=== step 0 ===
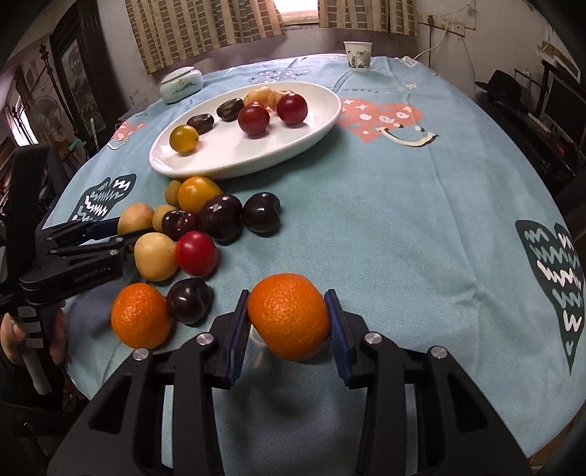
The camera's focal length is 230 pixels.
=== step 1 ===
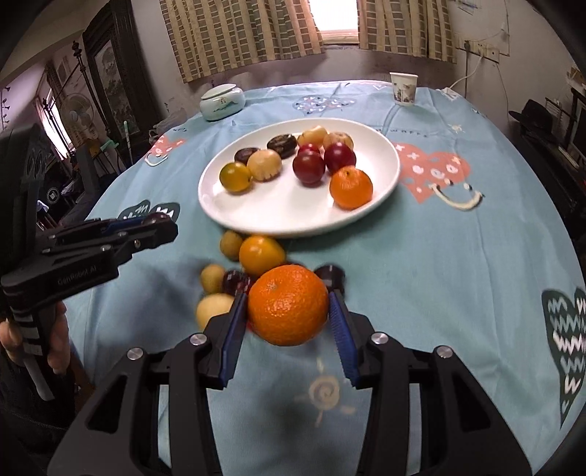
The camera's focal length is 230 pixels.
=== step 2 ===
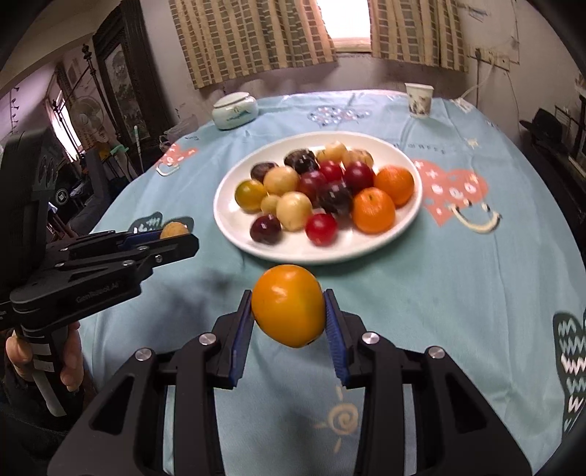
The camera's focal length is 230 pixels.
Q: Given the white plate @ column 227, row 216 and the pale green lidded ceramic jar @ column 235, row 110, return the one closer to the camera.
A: The white plate is nearer.
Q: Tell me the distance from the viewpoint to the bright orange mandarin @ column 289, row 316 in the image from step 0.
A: I'd say 89 mm.
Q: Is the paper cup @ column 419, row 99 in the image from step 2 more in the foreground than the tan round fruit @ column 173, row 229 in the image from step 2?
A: No
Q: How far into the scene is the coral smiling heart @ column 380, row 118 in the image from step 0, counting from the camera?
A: 255 mm from the camera.
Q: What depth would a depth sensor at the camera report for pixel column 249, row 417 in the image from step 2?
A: Approximately 129 mm.
